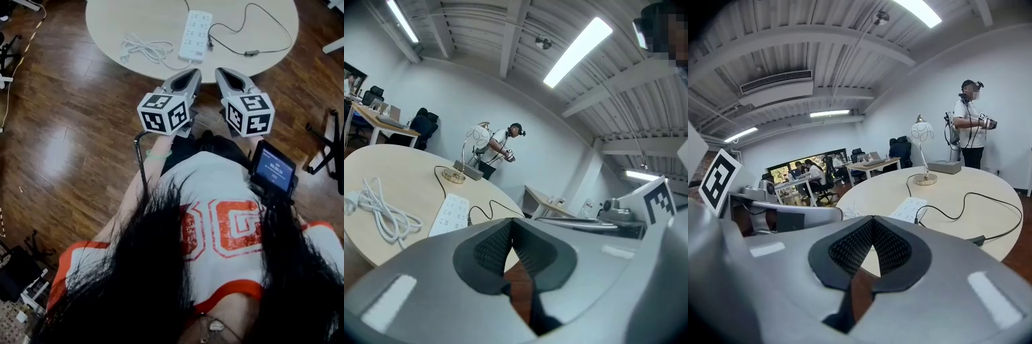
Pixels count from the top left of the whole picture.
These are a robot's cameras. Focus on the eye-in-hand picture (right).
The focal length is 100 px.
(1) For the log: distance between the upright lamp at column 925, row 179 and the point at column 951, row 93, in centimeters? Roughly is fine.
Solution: 176 centimeters
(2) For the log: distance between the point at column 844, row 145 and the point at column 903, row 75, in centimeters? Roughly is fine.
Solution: 295 centimeters
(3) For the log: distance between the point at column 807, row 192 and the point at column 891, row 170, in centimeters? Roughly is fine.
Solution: 194 centimeters
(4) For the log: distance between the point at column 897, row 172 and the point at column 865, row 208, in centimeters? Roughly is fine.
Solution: 56 centimeters
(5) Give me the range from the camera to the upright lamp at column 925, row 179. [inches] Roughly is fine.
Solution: 20 inches
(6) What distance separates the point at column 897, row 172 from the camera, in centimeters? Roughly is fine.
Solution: 89 centimeters
